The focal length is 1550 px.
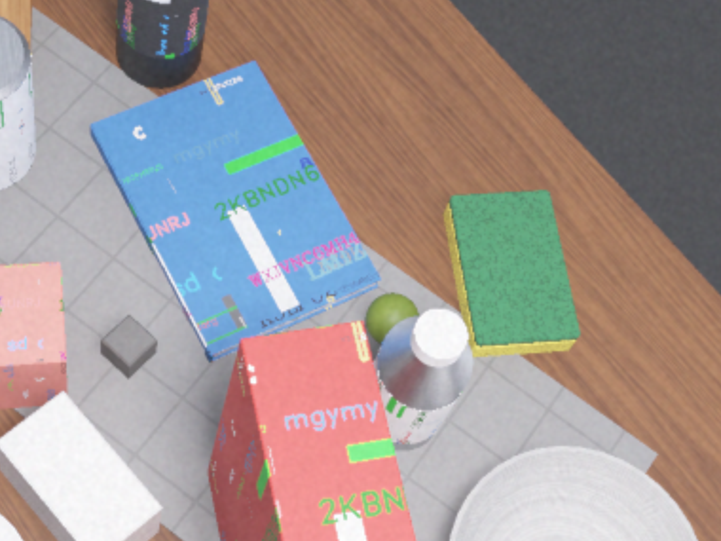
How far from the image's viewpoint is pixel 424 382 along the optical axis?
0.889 m

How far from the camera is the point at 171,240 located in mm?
998

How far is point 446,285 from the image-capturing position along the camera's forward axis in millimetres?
1034

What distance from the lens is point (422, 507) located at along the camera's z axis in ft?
3.172

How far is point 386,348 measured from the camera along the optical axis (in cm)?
90.4

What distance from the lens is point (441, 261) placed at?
1.040 meters

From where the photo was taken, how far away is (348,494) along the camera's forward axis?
0.729 m

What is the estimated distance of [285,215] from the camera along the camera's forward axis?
40.10 inches
